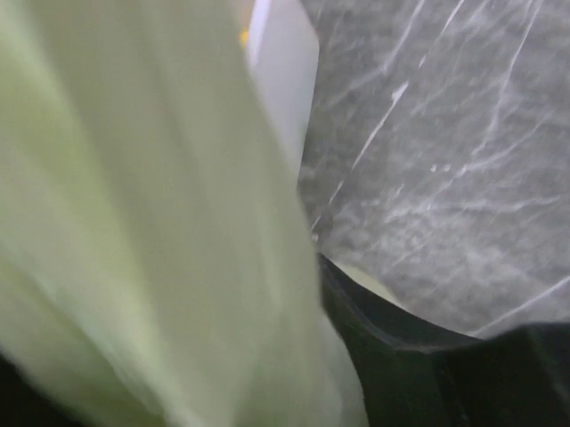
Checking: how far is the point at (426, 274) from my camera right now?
Roughly 0.315m.

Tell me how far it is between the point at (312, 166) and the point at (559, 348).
Roughly 0.378m.

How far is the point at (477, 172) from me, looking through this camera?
Roughly 0.323m.

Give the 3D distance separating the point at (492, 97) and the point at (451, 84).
Roughly 0.038m.

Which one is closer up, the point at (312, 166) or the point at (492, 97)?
The point at (492, 97).

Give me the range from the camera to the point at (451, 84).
Roughly 0.361m.

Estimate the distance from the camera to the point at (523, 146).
Roughly 0.313m.

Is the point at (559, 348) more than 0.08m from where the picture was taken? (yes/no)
No.

